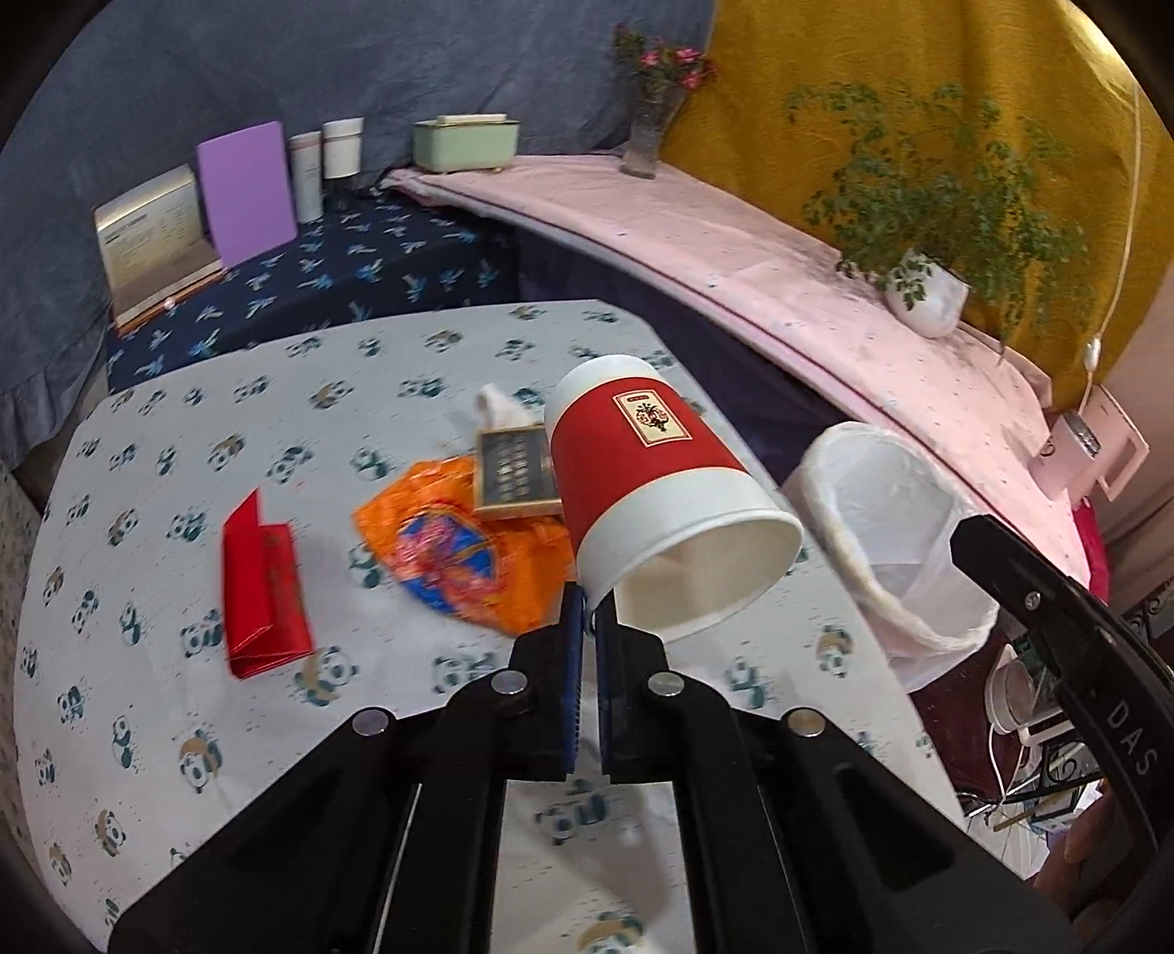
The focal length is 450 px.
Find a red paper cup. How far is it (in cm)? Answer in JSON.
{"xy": [670, 525], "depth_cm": 10.1}
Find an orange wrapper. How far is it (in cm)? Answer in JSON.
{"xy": [499, 574], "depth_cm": 23.8}
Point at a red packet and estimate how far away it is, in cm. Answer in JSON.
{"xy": [266, 630], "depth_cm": 18.2}
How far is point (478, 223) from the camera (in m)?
0.704
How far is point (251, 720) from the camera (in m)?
0.162
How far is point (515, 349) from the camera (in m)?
0.397
